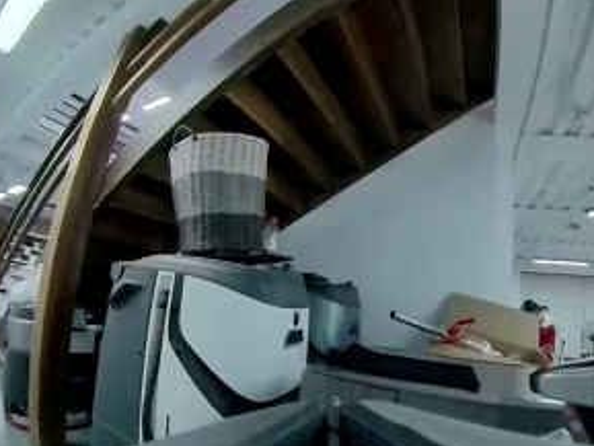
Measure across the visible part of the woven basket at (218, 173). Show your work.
Actual size ≈ 33.5 cm
Edge pixels: (173, 189), (264, 194)
Apparent size = √((264 − 173)² + (194 − 189)²) = 91 px
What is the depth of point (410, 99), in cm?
177.1
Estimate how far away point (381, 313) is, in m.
2.048
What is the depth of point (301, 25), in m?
1.015
